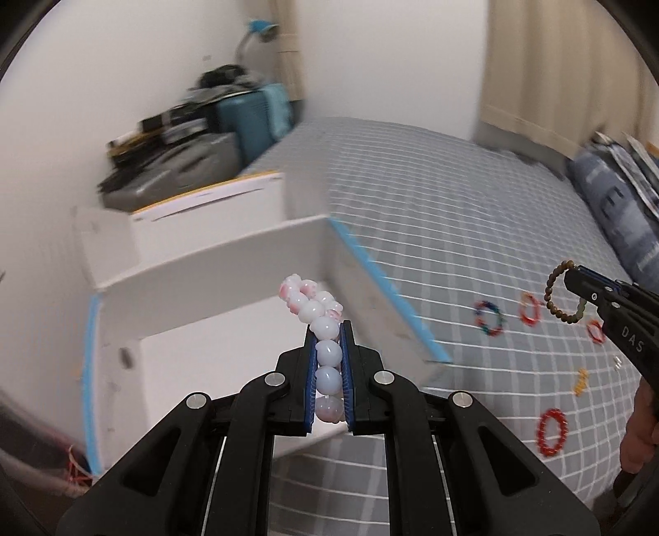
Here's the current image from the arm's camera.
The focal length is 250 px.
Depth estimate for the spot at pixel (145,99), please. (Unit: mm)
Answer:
538mm.
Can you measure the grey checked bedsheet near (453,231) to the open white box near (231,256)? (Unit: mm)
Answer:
488mm.
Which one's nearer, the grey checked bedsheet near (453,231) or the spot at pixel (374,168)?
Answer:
The grey checked bedsheet near (453,231).
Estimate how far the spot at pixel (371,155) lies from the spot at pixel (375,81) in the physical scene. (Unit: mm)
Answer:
458mm.
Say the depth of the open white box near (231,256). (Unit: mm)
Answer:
303mm.
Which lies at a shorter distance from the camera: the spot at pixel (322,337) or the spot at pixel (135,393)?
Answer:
The spot at pixel (322,337).
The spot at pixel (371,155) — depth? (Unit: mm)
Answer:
848mm.
